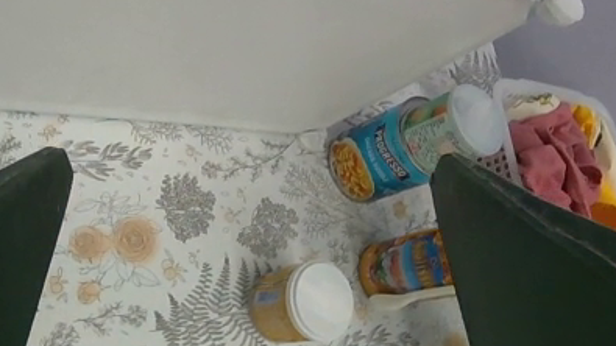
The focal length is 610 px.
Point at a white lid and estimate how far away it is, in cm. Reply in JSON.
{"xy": [320, 293], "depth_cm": 50.7}
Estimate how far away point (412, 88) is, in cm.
78.8
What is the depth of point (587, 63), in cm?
87.8
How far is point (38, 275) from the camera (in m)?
0.132
